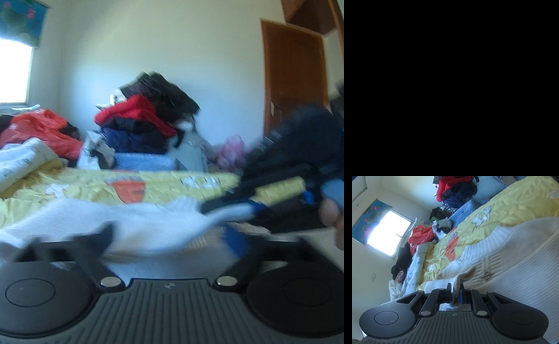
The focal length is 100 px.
Depth ordering question: pixel x=385, y=193 in front of pixel x=476, y=187 relative to the camera? Answer: Nope.
Checking: how far is pixel x=382, y=289 from my camera right now, in cm? Answer in a sentence. Answer: Pixel x=382, y=289 sits 156.5 centimetres from the camera.
Is pixel x=456, y=262 nearer to the camera than pixel x=456, y=198, or the other way round? Answer in a sentence. Answer: In the depth comparison of pixel x=456, y=198 and pixel x=456, y=262, the closer one is pixel x=456, y=262.
Tell me the distance from the camera to pixel x=521, y=301. Use cm. Answer in a sentence. Answer: The z-distance from the camera to pixel x=521, y=301 is 11.4 centimetres.
